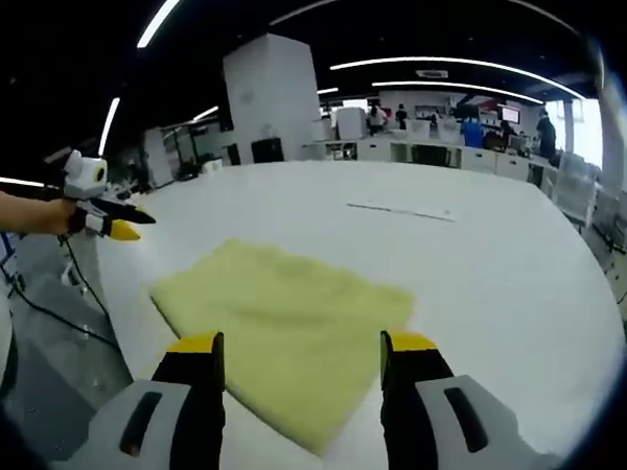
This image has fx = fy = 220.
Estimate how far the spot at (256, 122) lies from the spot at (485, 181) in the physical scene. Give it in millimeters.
3064 mm.
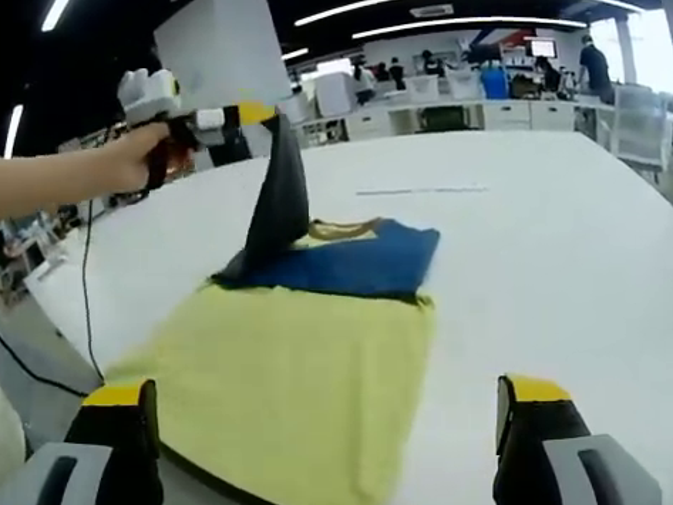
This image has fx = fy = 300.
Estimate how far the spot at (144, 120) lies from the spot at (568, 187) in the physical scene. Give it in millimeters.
710 mm.
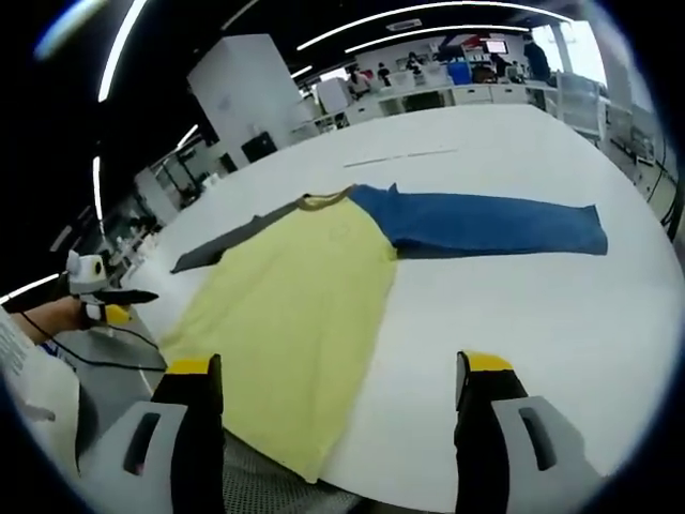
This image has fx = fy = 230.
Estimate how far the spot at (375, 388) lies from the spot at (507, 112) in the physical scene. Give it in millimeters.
916 mm.
